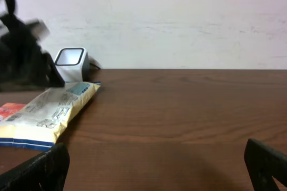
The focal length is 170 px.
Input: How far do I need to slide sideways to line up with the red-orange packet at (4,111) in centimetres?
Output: 30.7 to the left
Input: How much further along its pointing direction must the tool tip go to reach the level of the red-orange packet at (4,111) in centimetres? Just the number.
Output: 23.0
